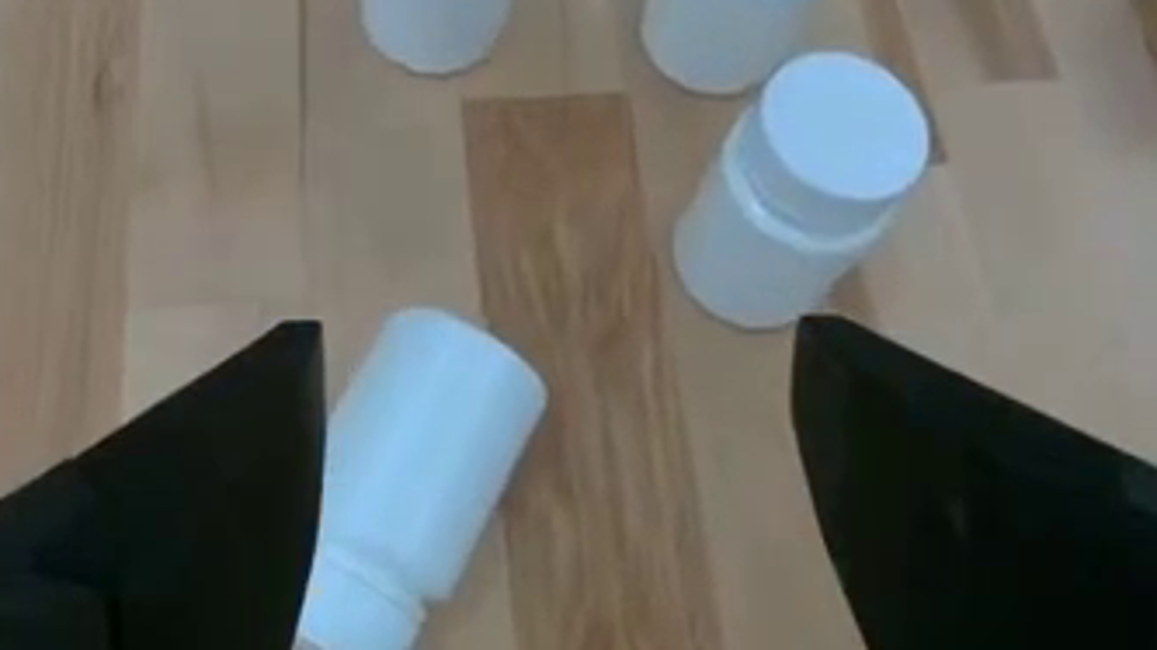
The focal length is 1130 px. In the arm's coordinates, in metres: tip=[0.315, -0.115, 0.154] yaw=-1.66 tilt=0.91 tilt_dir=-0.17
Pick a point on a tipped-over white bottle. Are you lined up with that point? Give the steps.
Tipped-over white bottle: at (401, 477)
Where the gripper would land if lowered straight down: (443, 645)
Error right in the picture: about -0.012 m
Error up in the picture: about 0.024 m
Picture right, in the arm's axes = (cos(yaw), sin(yaw)) = (cos(-1.66), sin(-1.66)) = (-0.089, -0.996)
Picture up, in the arm's axes = (-sin(yaw), cos(yaw)) = (0.996, -0.089)
Move = error right * picture right + error up * picture up = -0.012 * (-0.089, -0.996) + 0.024 * (0.996, -0.089) = (0.025, 0.010) m
New position = tip + move = (0.315, -0.115) + (0.025, 0.010) = (0.340, -0.105) m
Length of the move = sqrt(0.025^2 + 0.010^2) = 0.027 m
Lined up (within 0.02 m)? 0.027 >= 0.02, so no
